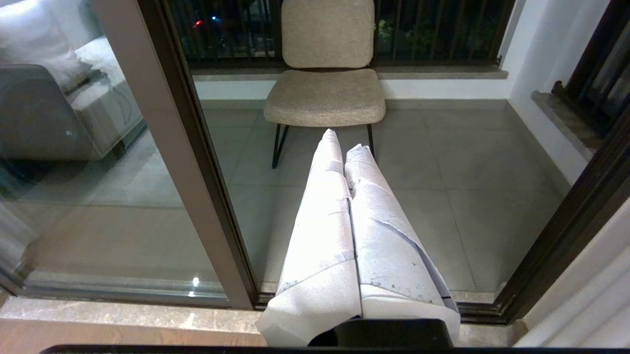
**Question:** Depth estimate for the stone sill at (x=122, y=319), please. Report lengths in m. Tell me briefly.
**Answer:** 1.20 m.

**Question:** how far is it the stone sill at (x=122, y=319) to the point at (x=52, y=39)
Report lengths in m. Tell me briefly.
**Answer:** Approximately 1.05 m.

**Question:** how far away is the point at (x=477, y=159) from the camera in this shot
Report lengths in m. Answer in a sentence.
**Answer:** I'd say 1.81 m.

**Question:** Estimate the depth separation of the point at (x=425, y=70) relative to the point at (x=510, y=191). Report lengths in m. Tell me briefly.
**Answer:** By about 0.45 m.

